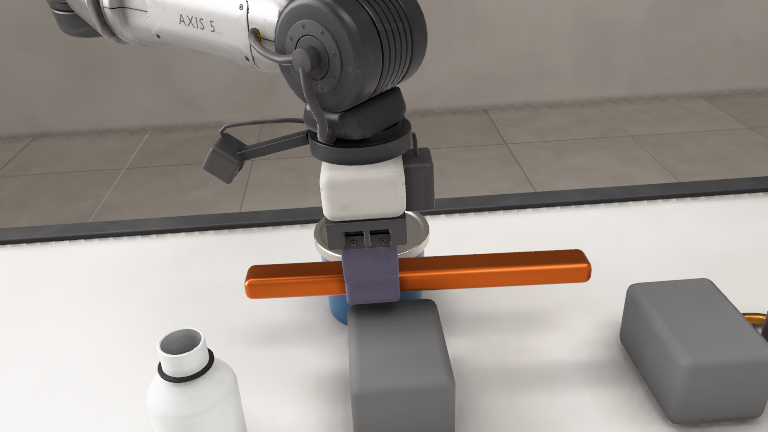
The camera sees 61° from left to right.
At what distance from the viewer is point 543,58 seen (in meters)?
3.46

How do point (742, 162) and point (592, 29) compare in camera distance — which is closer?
point (742, 162)

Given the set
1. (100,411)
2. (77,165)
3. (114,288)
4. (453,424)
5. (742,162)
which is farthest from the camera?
(77,165)

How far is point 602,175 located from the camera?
2779 mm

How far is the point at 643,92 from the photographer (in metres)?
3.58

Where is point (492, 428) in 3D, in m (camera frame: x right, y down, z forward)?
(0.077, 0.151, 0.466)

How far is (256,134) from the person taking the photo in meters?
3.37

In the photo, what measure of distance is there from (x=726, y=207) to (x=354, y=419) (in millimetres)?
526

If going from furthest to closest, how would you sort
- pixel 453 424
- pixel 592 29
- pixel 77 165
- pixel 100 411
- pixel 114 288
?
1. pixel 592 29
2. pixel 77 165
3. pixel 114 288
4. pixel 100 411
5. pixel 453 424

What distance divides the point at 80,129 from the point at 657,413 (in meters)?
3.54

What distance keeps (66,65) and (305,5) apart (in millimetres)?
3368

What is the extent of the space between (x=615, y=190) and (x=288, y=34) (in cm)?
50.6

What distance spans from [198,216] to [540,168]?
7.566ft

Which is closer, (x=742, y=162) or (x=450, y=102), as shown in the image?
(x=742, y=162)

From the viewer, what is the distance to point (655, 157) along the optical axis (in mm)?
2920

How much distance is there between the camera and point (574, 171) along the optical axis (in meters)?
2.83

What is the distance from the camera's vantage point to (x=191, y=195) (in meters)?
2.77

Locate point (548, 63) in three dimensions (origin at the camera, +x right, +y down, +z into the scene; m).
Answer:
(0.871, -0.808, 3.469)

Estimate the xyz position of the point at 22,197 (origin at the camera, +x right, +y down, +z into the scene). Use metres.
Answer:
(-1.554, -0.080, 2.816)

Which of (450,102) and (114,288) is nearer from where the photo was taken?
(114,288)

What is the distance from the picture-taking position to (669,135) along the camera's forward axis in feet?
10.29

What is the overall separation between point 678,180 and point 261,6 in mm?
2635

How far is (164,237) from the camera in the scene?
728 millimetres
